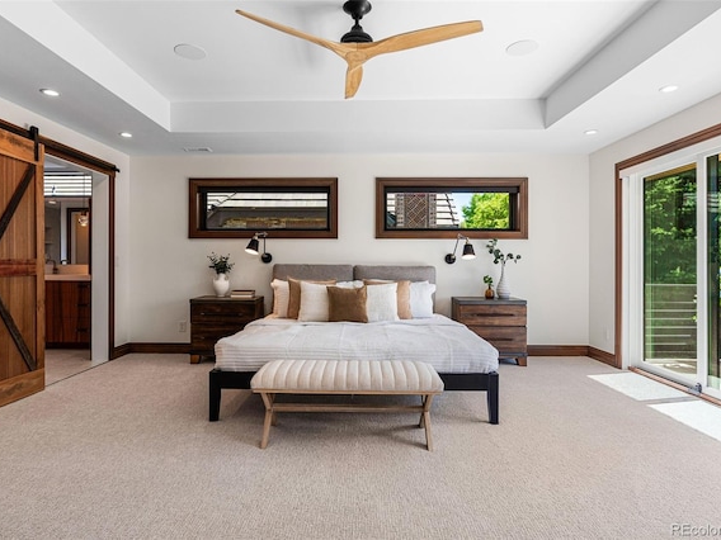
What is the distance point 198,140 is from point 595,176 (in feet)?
15.4

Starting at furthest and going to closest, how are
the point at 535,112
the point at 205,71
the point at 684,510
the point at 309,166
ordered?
1. the point at 309,166
2. the point at 535,112
3. the point at 205,71
4. the point at 684,510

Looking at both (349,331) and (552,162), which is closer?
(349,331)

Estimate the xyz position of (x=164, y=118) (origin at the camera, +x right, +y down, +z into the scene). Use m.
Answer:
(-2.00, -1.55, 3.94)

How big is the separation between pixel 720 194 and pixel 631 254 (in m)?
1.12

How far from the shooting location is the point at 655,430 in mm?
2765

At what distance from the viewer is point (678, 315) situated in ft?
12.7

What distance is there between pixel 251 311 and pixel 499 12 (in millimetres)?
3622

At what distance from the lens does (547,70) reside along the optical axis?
11.3 feet

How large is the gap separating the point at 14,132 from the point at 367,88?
3.15 meters

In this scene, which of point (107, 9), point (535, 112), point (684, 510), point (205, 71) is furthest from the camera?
point (535, 112)

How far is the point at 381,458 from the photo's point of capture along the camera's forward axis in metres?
2.31

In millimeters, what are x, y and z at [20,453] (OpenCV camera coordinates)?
(-2041, 1102, 2290)

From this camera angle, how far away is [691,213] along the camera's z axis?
3.68 meters

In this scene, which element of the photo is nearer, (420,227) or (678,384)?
(678,384)

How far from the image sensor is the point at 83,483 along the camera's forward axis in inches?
78.2

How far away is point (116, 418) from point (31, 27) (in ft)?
8.60

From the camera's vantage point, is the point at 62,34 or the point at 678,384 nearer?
the point at 62,34

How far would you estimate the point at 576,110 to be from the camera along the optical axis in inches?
140

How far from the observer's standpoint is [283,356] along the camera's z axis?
9.42 feet

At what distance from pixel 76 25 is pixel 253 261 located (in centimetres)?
289

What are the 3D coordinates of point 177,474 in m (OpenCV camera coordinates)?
(-0.99, 1.11, 2.09)

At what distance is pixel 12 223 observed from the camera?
10.4 feet
